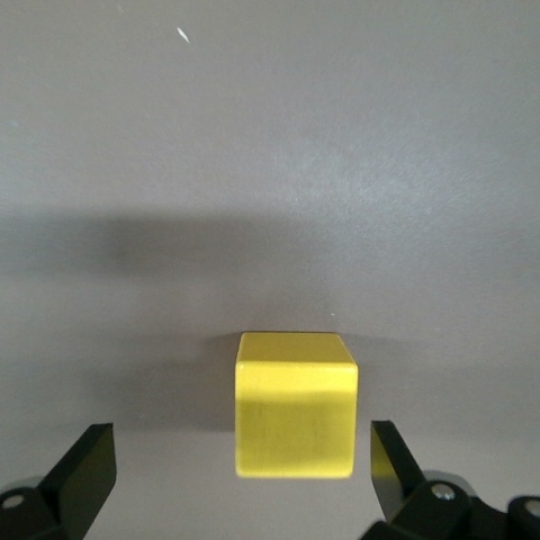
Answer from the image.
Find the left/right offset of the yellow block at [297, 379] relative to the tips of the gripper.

Right 2.1 cm

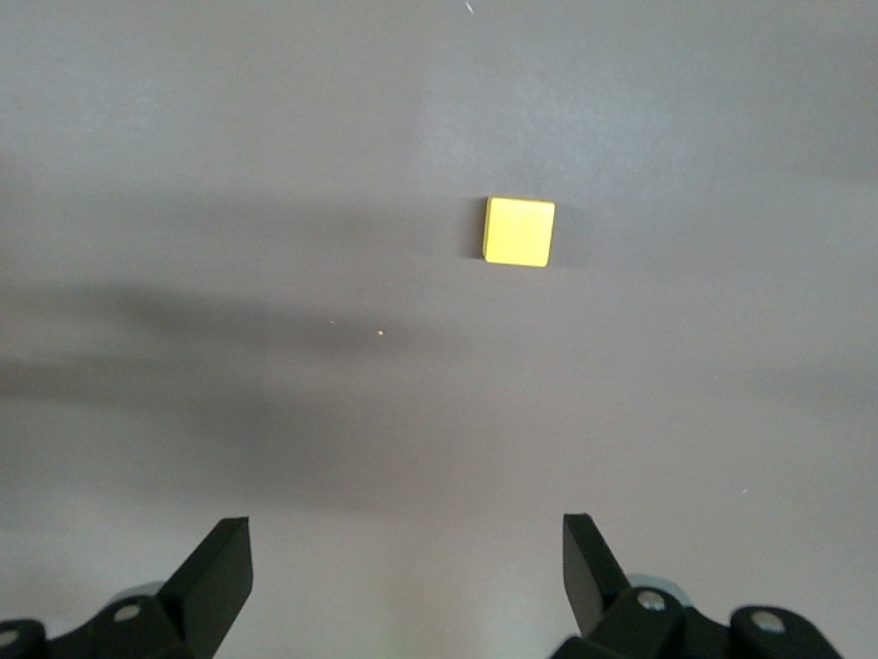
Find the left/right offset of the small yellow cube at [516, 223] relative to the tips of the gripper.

Right 7.0 cm

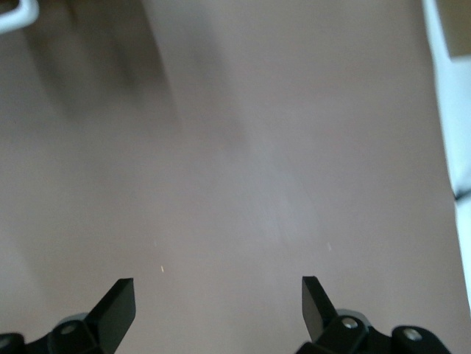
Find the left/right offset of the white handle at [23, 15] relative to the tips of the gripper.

Left 17.9 cm

